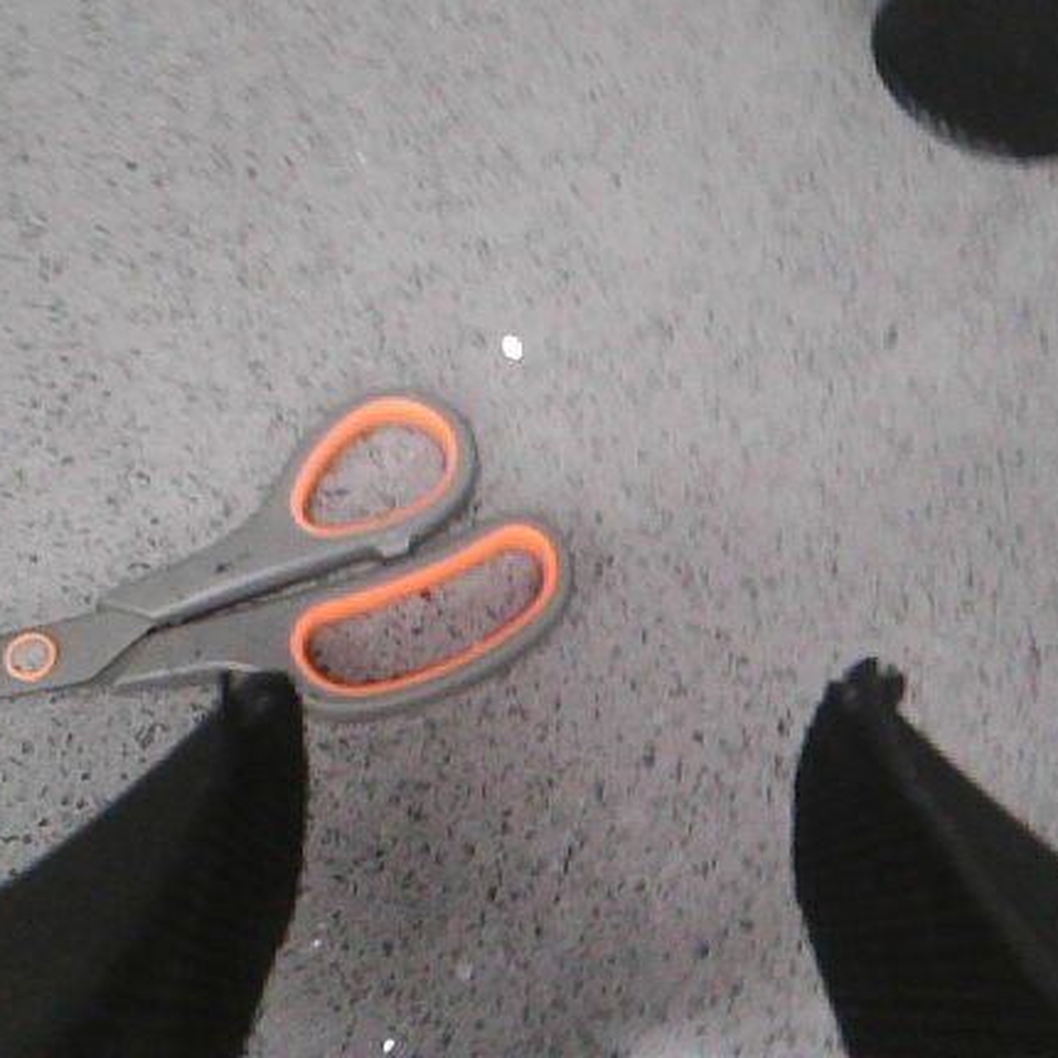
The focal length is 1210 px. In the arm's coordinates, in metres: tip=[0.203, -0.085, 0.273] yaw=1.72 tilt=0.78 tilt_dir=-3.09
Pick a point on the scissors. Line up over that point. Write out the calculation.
Scissors: at (222, 613)
Spot straight below the gripper: (464, 874)
Gap right in the image ≈ -0.058 m
Gap up in the image ≈ 0.053 m
Image right, in the arm's axes = (cos(yaw), sin(yaw)) = (cos(1.72), sin(1.72)) = (-0.149, 0.989)
Image up, in the arm's axes = (-sin(yaw), cos(yaw)) = (-0.989, -0.149)
Move = gap right * image right + gap up * image up = -0.058 * (-0.149, 0.989) + 0.053 * (-0.989, -0.149) = (-0.044, -0.065) m
Target = tip + move = (0.203, -0.085) + (-0.044, -0.065) = (0.159, -0.150) m
Length of the move = sqrt((-0.044)^2 + (-0.065)^2) = 0.078 m
Lined up to begin with (within 0.02 m)? 0.078 >= 0.02, so no
